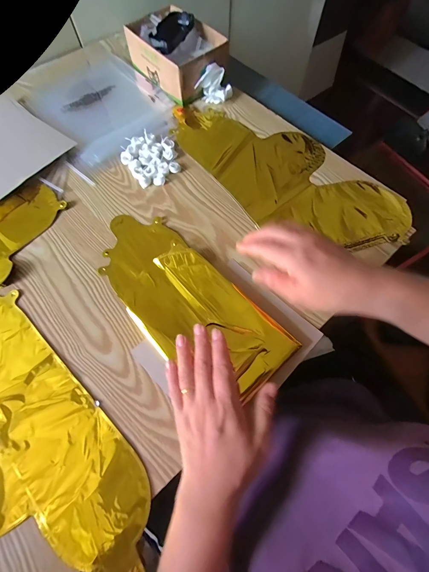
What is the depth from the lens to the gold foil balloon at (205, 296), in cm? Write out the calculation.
Edges: (110, 222), (275, 371)
Real size parallel to the image plane ≈ 30.7 cm
Size in the image = √((275 - 110)² + (371 - 222)²) = 222 px
Focal length ≈ 260 px
Depth = focal length · real size / size in the image = 260 · 30.7 / 222 = 36.0 cm
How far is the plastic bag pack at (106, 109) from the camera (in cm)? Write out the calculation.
Edges: (23, 99), (172, 104)
Real size parallel to the image plane ≈ 29.9 cm
Size in the image = √((172 - 23)² + (104 - 99)²) = 149 px
Depth = focal length · real size / size in the image = 260 · 29.9 / 149 = 52.2 cm
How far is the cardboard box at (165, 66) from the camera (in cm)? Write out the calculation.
Edges: (124, 33), (200, 95)
Real size parallel to the image plane ≈ 19.8 cm
Size in the image = √((200 - 124)² + (95 - 33)²) = 98 px
Depth = focal length · real size / size in the image = 260 · 19.8 / 98 = 52.5 cm
